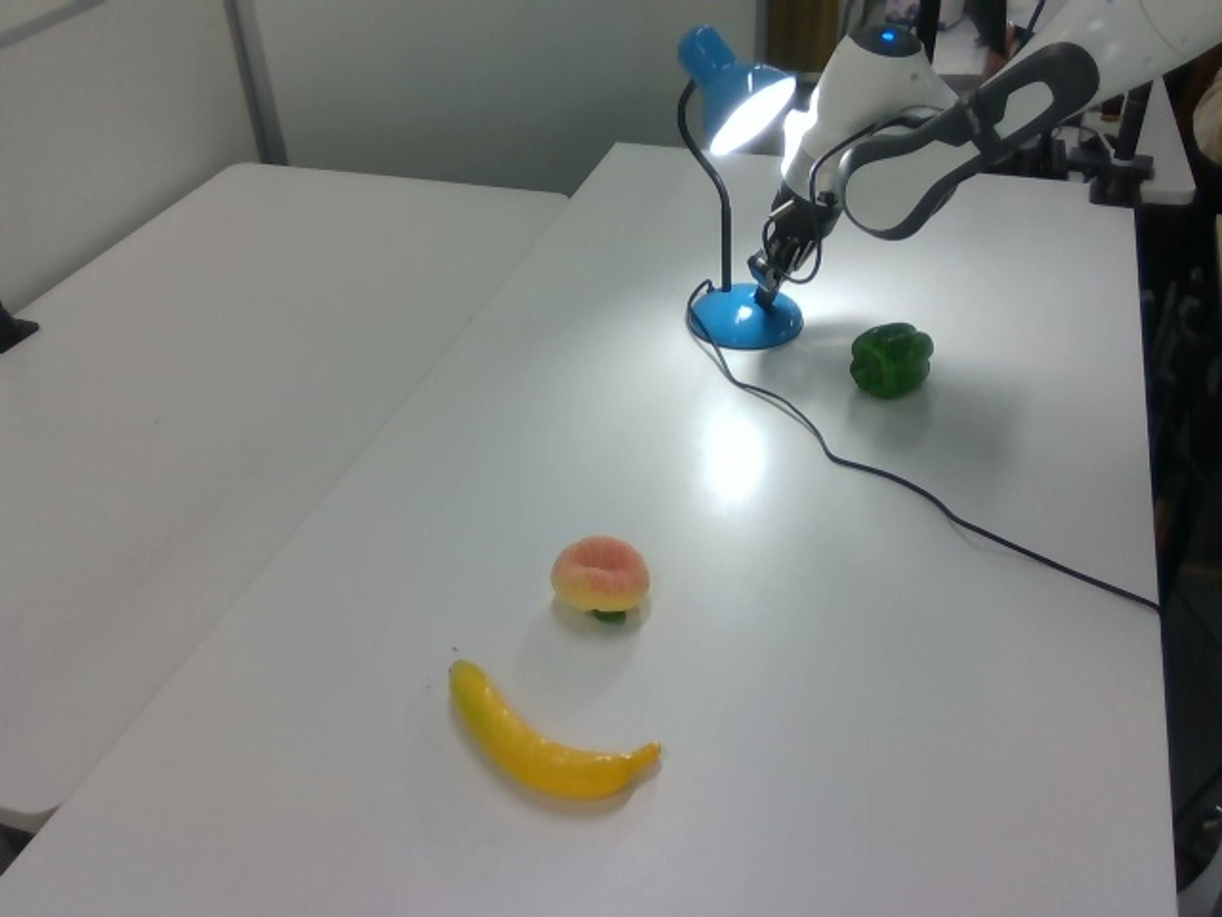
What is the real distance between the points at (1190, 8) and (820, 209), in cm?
41.6
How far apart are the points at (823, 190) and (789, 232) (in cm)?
7.3
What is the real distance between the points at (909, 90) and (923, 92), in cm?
1.3
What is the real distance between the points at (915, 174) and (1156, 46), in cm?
21.5
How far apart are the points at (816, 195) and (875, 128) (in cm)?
9.6
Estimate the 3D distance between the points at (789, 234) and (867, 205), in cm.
19.2
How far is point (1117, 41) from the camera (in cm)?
94.9
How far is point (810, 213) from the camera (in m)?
1.248
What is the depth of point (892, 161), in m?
1.064
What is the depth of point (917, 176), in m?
1.058
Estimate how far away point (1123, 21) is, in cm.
94.2
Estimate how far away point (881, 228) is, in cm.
110.1
